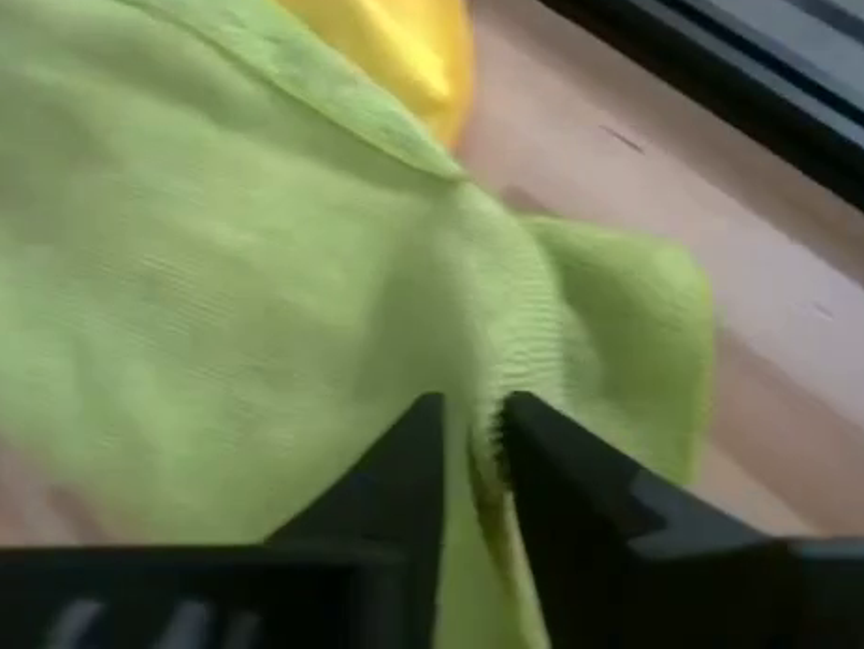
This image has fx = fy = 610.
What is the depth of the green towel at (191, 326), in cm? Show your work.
Physical size ≈ 13.6 cm
Endpoints: (88, 494), (352, 68)
Size in the image = √((352 - 88)² + (494 - 68)²) = 501 px
Depth = focal length · physical size / size in the image = 610 · 13.6 / 501 = 16.6 cm
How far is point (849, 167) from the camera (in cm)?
19.4
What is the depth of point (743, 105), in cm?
20.7
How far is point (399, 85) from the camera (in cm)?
18.5
